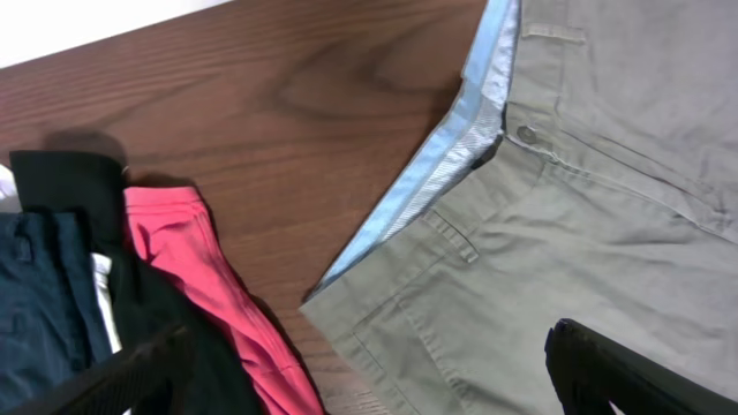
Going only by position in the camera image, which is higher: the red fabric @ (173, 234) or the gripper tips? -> the red fabric @ (173, 234)
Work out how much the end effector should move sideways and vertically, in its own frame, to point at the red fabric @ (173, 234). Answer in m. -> left: 0.164 m, down: 0.083 m
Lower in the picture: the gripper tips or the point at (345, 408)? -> the point at (345, 408)
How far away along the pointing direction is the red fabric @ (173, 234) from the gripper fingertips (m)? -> 0.196 m
